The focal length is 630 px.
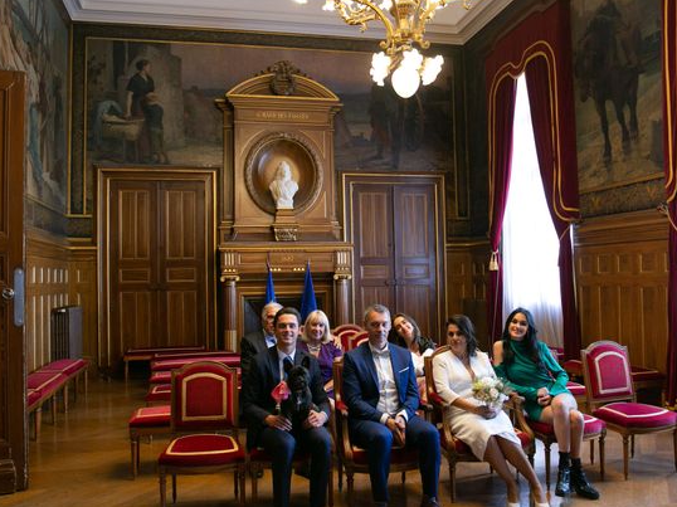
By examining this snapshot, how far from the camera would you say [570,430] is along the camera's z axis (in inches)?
170

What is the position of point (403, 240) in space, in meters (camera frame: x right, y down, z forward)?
(1.15, -0.22, 11.26)

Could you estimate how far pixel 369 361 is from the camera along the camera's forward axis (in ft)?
14.0

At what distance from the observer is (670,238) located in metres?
6.34

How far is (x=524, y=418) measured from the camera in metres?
4.42

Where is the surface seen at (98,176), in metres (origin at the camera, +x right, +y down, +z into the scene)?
(-3.85, -1.23, 10.22)

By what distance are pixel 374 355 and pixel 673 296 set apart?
3641mm

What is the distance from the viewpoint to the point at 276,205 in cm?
1063

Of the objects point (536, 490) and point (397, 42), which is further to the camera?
point (397, 42)

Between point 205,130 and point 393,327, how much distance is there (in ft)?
20.7

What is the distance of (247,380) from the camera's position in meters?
4.16

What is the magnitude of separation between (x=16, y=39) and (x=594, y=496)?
736 centimetres

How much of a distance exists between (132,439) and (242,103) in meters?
6.88

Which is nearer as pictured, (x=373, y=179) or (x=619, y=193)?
(x=619, y=193)

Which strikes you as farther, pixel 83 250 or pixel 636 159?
pixel 83 250

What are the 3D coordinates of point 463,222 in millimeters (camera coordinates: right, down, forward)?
(2275, -572, 11484)

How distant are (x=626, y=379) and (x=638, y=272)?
89.5 inches

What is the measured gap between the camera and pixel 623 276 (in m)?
7.27

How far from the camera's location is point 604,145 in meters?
7.65

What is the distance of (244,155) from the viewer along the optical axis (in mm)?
10613

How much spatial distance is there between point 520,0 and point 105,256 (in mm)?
7643

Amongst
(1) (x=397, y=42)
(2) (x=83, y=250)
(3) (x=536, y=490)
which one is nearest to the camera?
(3) (x=536, y=490)

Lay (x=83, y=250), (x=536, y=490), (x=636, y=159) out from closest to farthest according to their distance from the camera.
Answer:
(x=536, y=490) → (x=636, y=159) → (x=83, y=250)
